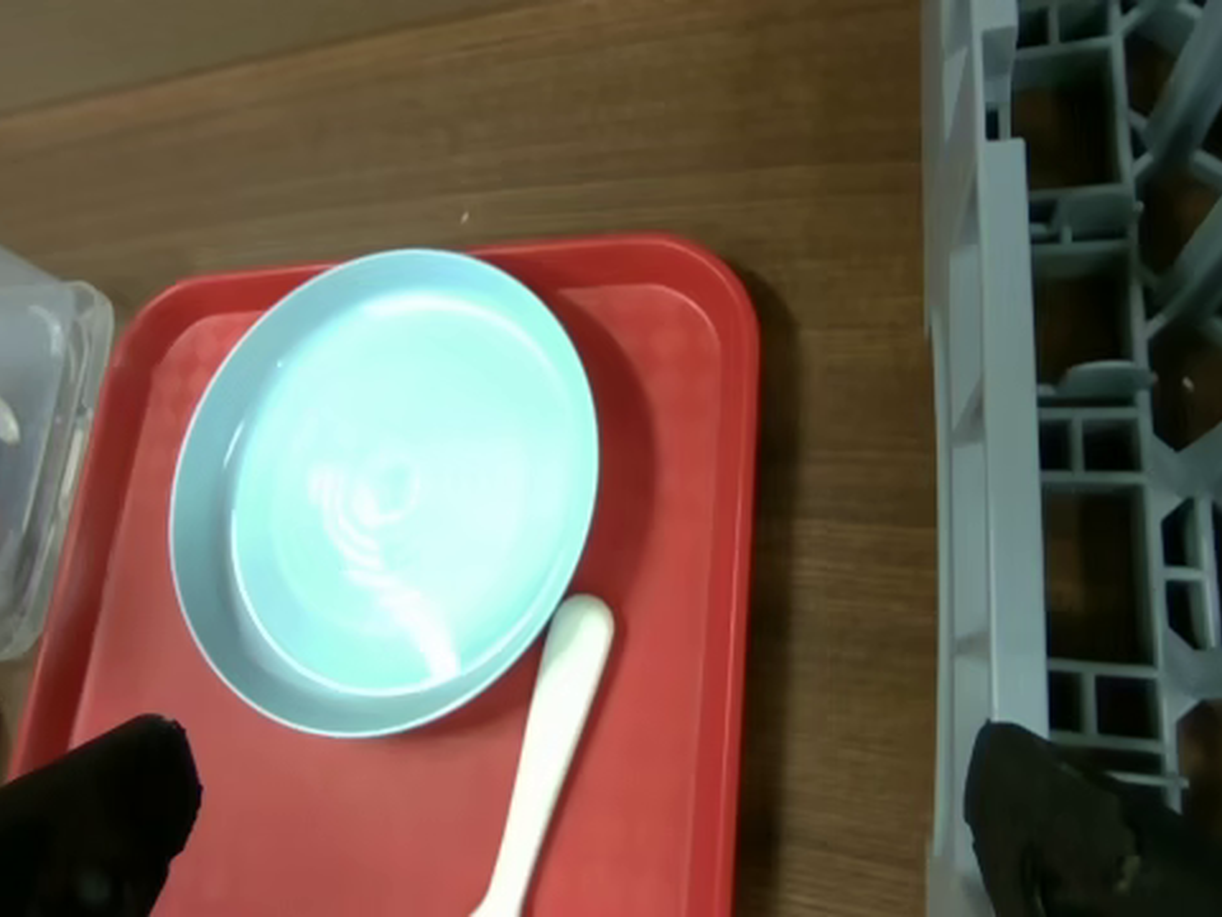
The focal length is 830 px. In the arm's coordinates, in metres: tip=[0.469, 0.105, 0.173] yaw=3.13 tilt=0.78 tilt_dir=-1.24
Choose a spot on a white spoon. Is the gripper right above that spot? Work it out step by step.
White spoon: at (579, 627)
Going straight down, the gripper lands at: (759, 729)
Offset right in the picture ≈ -0.056 m
Offset up in the picture ≈ 0.031 m
Picture right, in the arm's axes = (cos(yaw), sin(yaw)) = (cos(3.13), sin(3.13)) = (-1.000, 0.012)
Picture up, in the arm's axes = (-sin(yaw), cos(yaw)) = (-0.012, -1.000)
Move = offset right × picture right + offset up × picture up = -0.056 × (-1.000, 0.012) + 0.031 × (-0.012, -1.000) = (0.056, -0.032) m
Target = tip + move = (0.469, 0.105) + (0.056, -0.032) = (0.525, 0.073) m
Length of the move = √(0.056² + (-0.032)²) = 0.064 m
Lined up (within 0.02 m)? 0.064 ≥ 0.02, so no
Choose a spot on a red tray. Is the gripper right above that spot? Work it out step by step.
Red tray: at (347, 826)
Going straight down, the gripper lands at: (759, 729)
Offset right in the picture ≈ -0.148 m
Offset up in the picture ≈ -0.036 m
Picture right, in the arm's axes = (cos(yaw), sin(yaw)) = (cos(3.13), sin(3.13)) = (-1.000, 0.012)
Picture up, in the arm's axes = (-sin(yaw), cos(yaw)) = (-0.012, -1.000)
Move = offset right × picture right + offset up × picture up = -0.148 × (-1.000, 0.012) + (-0.036) × (-0.012, -1.000) = (0.148, 0.034) m
Target = tip + move = (0.469, 0.105) + (0.148, 0.034) = (0.617, 0.139) m
Length of the move = √(0.148² + 0.034²) = 0.152 m
Lined up (within 0.02 m)? 0.152 ≥ 0.02, so no
